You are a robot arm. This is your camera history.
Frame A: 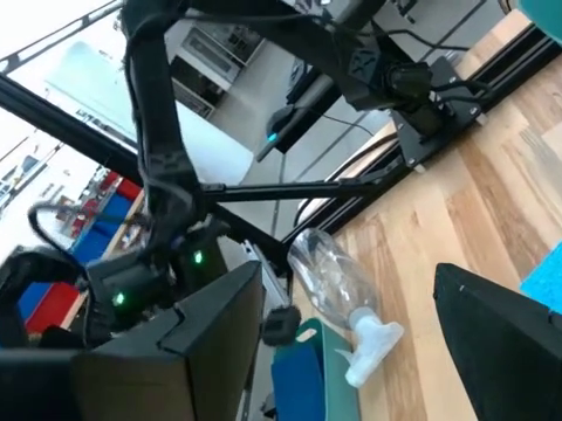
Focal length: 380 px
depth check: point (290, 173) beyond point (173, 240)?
Yes
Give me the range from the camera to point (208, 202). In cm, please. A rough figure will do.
65
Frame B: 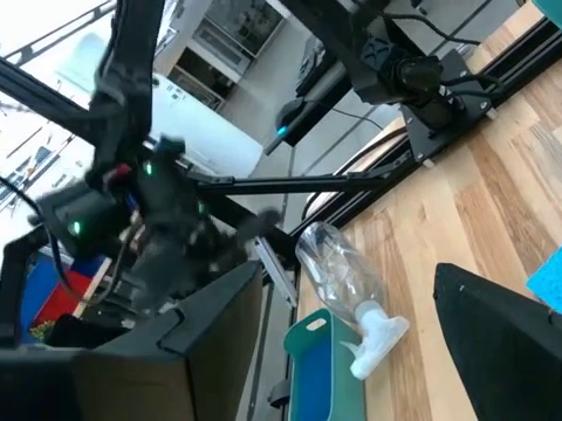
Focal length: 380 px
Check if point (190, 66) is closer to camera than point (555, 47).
No
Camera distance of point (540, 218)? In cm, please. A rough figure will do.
36
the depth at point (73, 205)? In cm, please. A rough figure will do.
38
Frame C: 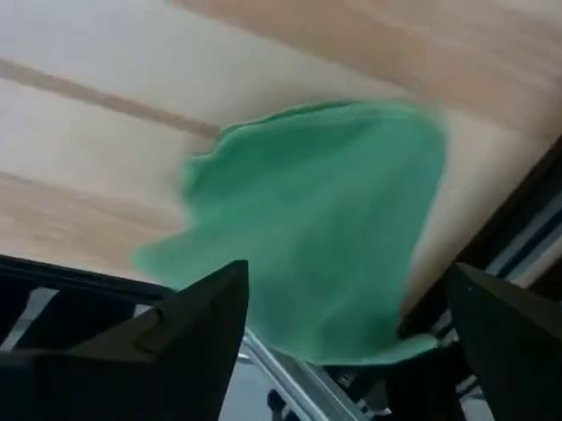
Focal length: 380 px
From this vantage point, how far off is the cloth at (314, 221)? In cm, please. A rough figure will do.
17
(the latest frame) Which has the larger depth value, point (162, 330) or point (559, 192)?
point (559, 192)
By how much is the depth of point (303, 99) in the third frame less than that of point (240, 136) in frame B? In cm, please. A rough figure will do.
428
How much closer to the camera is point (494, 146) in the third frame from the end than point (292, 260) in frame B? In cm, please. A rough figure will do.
29
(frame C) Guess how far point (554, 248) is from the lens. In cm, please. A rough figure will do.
17
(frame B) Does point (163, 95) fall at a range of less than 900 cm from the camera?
Yes
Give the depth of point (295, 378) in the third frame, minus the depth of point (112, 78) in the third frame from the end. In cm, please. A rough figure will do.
-377
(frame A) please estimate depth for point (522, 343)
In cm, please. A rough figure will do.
6
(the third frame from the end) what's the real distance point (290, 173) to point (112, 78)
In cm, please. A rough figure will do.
206
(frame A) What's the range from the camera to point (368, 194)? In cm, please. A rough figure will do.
61
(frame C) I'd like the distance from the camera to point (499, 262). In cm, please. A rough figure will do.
18
